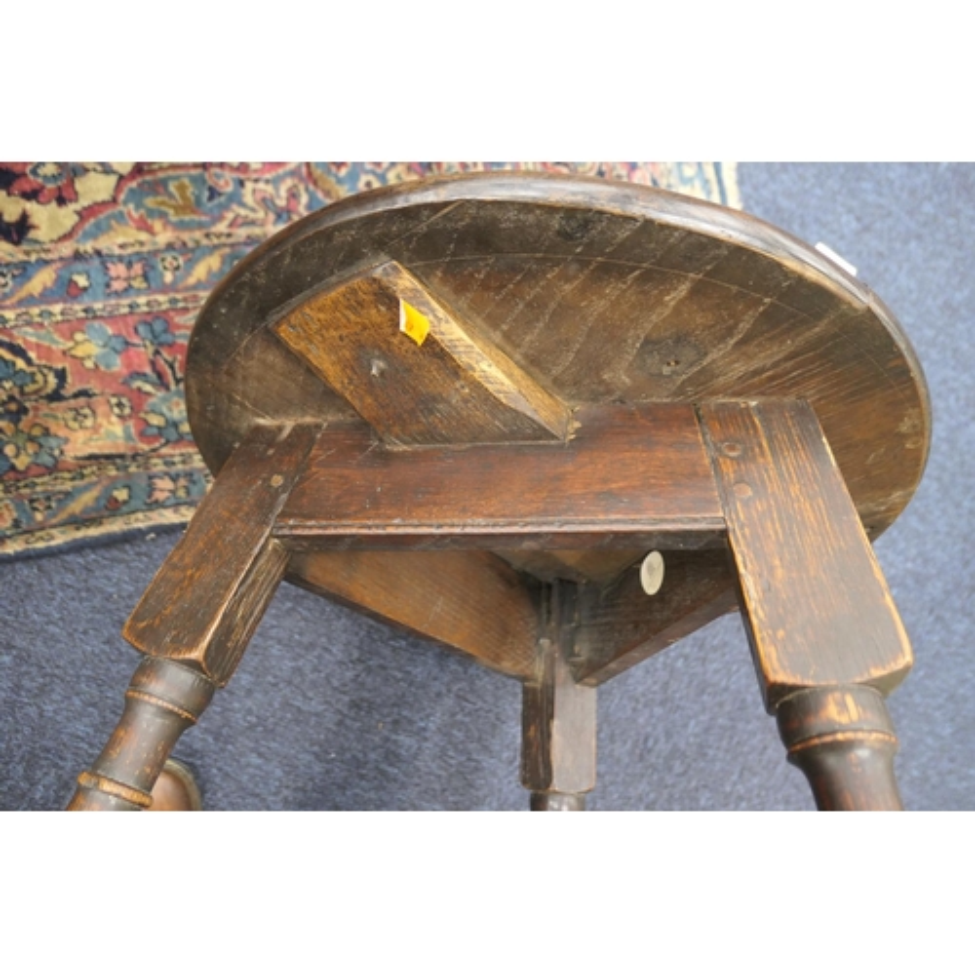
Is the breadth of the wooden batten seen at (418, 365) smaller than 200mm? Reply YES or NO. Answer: YES
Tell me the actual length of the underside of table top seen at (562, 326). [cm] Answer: It comes to about 36.6cm.
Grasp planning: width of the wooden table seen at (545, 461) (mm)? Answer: Around 385mm, I'd say.
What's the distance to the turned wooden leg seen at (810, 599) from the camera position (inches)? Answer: Close to 30.6in.
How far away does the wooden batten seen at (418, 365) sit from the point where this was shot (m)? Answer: Maybe 0.832m.
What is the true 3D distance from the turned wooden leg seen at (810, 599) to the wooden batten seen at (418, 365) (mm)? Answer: About 238mm apart.
